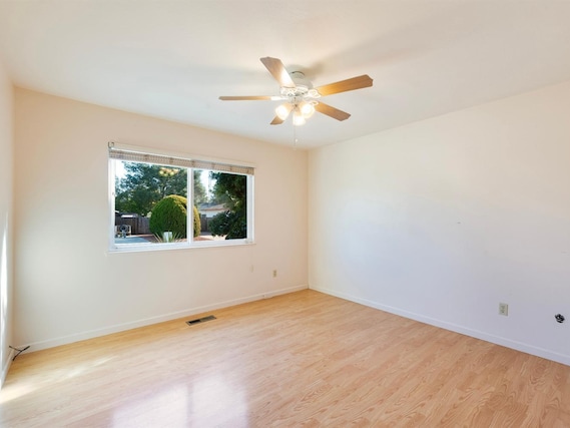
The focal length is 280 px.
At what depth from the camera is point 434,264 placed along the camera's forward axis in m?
3.21

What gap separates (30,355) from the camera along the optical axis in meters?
2.64

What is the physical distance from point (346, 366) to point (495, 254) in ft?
6.18

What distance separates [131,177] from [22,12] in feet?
5.90

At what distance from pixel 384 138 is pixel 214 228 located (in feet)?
8.77

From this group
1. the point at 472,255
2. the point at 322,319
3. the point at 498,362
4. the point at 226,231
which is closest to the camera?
the point at 498,362

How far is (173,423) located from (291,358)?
3.47 feet

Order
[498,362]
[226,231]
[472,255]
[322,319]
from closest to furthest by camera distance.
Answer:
[498,362], [472,255], [322,319], [226,231]

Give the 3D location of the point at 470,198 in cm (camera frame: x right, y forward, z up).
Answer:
(201, 291, 16)

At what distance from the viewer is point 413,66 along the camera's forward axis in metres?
2.12

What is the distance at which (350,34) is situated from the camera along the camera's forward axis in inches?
69.8

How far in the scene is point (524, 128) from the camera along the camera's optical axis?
100.0 inches

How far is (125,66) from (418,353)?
3.55m

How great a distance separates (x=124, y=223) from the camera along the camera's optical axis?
3.25m

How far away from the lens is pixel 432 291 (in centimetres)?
323

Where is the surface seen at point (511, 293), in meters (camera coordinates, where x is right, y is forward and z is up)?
(2.22, 2.61, -0.77)

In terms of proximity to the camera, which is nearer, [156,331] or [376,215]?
[156,331]

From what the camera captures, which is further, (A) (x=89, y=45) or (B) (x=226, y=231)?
(B) (x=226, y=231)

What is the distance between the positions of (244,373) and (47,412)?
1290mm

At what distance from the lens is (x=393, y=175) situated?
3626mm

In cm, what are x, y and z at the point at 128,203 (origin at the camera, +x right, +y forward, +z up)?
(-179, 327, 12)

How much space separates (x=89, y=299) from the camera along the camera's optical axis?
9.69 feet

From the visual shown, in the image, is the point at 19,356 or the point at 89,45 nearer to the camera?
the point at 89,45
